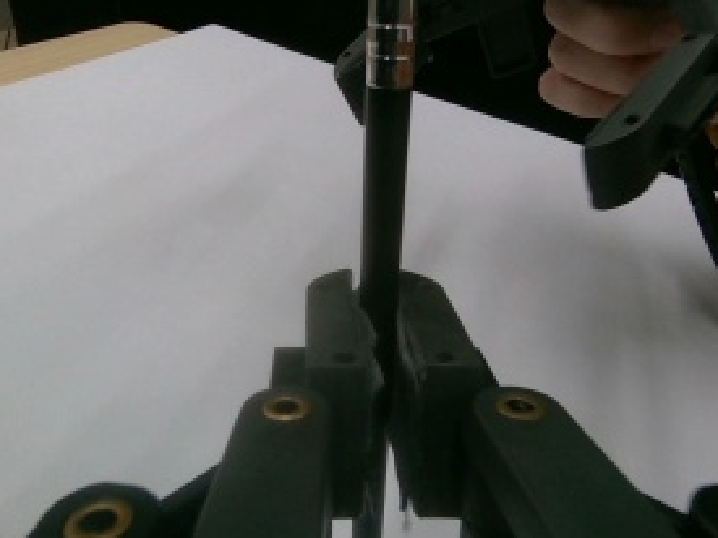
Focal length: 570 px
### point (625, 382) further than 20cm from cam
Yes

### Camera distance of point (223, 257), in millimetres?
Close to 287mm.

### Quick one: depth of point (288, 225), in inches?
Around 12.7in.

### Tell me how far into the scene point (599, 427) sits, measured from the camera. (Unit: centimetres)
About 25.2cm.

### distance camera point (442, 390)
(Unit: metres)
The depth is 0.077m.

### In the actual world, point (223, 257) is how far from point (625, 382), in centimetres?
About 20.6cm.

